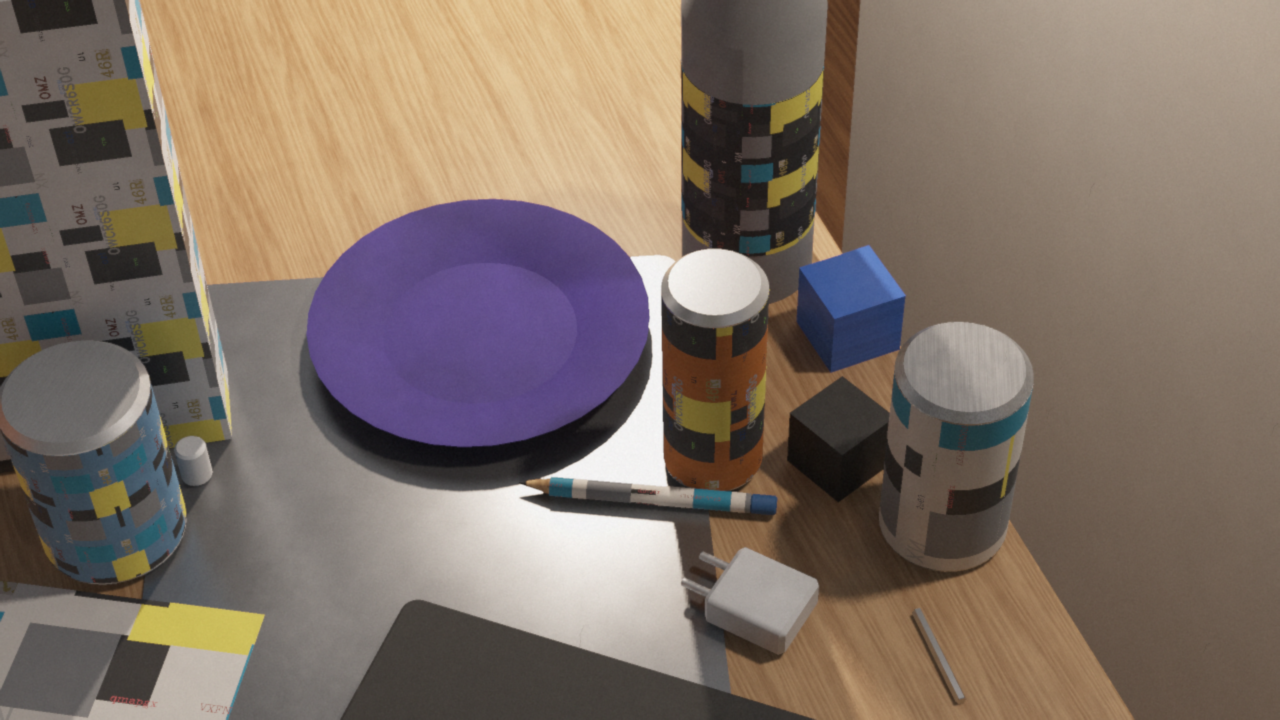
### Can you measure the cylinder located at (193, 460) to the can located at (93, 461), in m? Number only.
0.102

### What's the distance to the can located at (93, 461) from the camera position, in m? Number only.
1.005

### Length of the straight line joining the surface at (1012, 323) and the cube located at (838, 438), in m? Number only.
0.596

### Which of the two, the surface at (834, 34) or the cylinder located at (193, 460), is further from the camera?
surface at (834, 34)

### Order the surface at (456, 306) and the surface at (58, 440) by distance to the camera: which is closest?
surface at (58, 440)

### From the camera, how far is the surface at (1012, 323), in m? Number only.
1.647

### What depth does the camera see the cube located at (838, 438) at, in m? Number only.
1.086

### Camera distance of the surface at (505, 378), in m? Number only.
1.162

